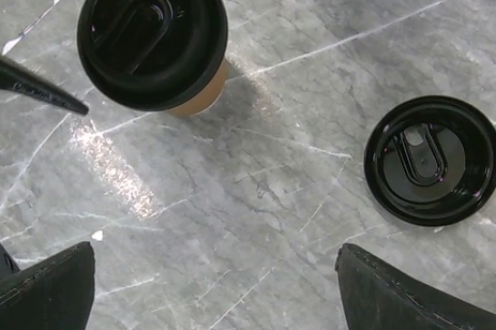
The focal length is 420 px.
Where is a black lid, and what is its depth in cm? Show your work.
Pixel: (433, 152)
Opposite edges: (433, 96), (433, 225)
Size in the image = 225 - 96 = 129 px
Physical size ≈ 8.8 cm
Depth = focal length × physical size / size in the image = 420 × 8.8 / 129 = 28.7 cm
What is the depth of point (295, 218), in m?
0.322
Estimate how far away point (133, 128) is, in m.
0.340
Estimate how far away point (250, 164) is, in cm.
32.7
